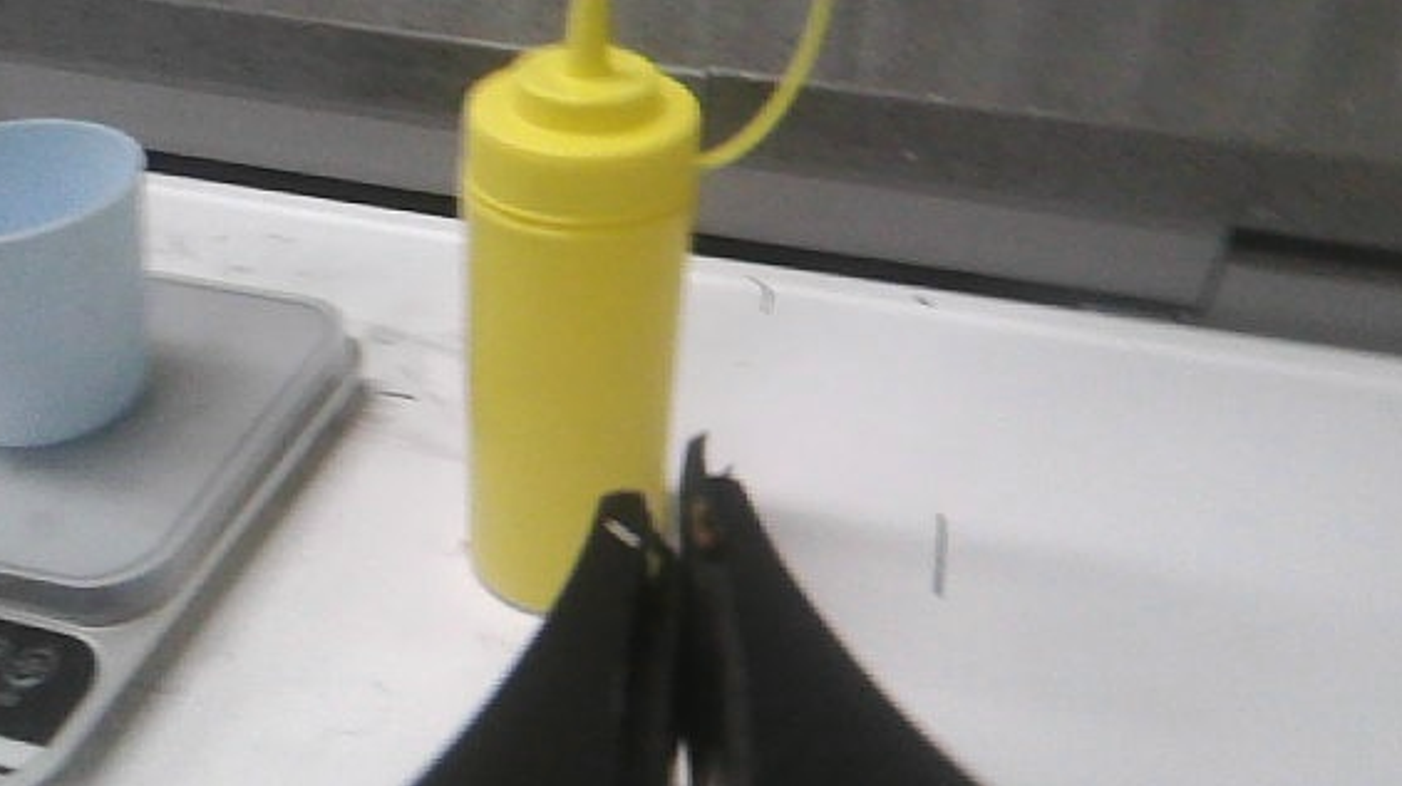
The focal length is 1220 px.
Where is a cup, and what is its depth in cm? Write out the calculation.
Location: (50, 368)
Opposite edges: (5, 122), (9, 445)
Size in the image = √((9 − 5)² + (445 − 122)²) = 323 px
True size ≈ 9.8 cm
Distance = focal length × true size / size in the image = 1220 × 9.8 / 323 = 37.0 cm
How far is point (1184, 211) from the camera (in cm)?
49.8
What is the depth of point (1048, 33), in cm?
56.9
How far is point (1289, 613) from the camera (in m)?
0.396
